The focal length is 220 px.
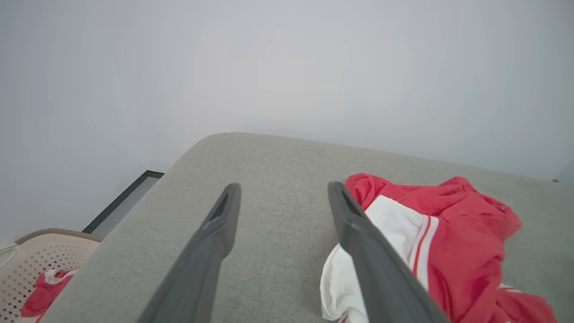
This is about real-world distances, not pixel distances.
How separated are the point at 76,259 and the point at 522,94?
3.896 ft

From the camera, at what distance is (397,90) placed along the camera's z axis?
1.744ft

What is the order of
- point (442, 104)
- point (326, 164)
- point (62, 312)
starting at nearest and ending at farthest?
point (62, 312)
point (326, 164)
point (442, 104)

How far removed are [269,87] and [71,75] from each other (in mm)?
519

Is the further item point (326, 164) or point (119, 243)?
point (326, 164)

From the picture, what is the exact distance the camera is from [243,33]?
514 mm

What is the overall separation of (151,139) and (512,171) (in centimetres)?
115.3

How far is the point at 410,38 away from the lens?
18.38 inches

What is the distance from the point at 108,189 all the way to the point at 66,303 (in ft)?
2.09

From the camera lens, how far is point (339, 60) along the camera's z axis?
0.51 meters

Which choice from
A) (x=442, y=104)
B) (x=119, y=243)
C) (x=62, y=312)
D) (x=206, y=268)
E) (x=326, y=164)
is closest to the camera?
(x=206, y=268)

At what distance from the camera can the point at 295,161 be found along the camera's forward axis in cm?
41.7

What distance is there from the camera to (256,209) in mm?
310

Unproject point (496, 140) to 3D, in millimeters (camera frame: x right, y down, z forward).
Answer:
(568, -41, 569)

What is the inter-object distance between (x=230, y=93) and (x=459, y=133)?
0.62 m

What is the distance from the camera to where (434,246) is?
0.650 ft

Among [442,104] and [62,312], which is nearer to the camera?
[62,312]

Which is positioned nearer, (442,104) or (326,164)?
(326,164)

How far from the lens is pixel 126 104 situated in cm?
70.2

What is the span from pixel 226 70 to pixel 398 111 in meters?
0.46

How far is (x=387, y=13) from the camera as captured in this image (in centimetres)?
44.7

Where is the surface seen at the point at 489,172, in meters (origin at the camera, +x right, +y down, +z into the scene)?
(0.406, 0.032, 0.422)

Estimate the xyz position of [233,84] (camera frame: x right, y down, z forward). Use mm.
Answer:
(-140, -192, 588)
